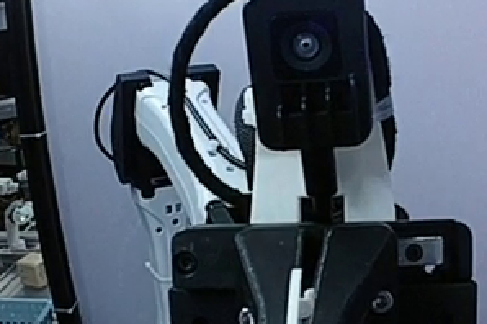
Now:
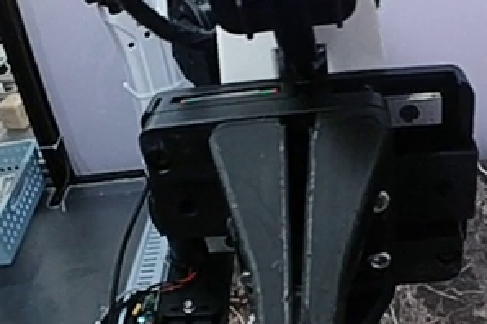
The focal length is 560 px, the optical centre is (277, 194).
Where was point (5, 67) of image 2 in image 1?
[29, 225]
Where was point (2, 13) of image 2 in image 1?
[35, 174]
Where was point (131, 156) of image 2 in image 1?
out of view
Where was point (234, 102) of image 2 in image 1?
moved
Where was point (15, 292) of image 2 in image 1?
out of view
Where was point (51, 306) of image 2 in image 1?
out of view
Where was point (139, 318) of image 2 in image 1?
out of view
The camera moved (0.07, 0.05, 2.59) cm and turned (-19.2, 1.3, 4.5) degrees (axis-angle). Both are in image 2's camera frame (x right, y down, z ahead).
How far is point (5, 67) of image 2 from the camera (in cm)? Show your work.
Match in image 1: (29, 225)
Lens distortion: too large to triangulate
Depth ≈ 113.6 cm
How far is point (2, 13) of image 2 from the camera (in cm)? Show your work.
Match in image 1: (35, 174)
Lens distortion: too large to triangulate
Depth ≈ 69.3 cm
